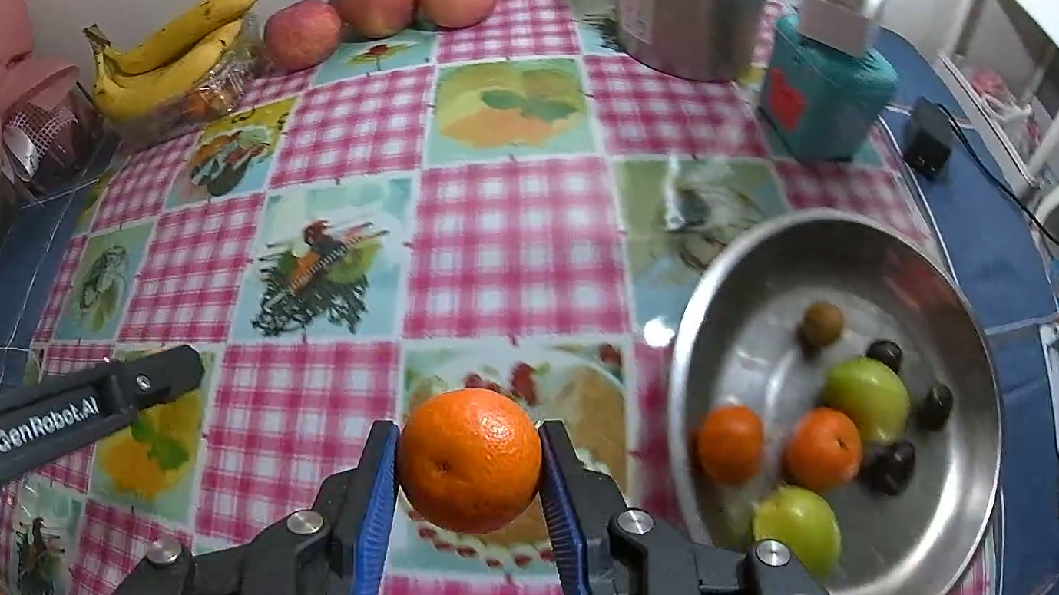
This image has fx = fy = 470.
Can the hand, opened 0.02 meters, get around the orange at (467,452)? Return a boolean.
false
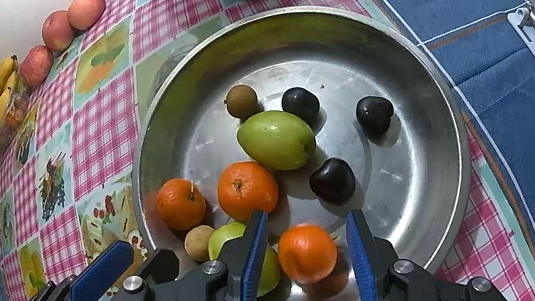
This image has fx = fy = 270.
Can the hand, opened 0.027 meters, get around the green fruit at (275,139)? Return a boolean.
false
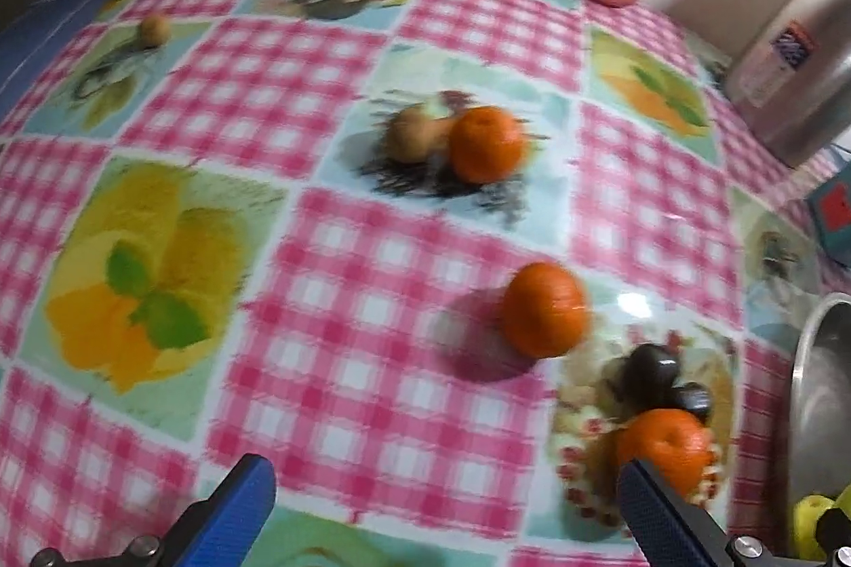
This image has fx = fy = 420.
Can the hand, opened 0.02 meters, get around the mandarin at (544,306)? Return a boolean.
false
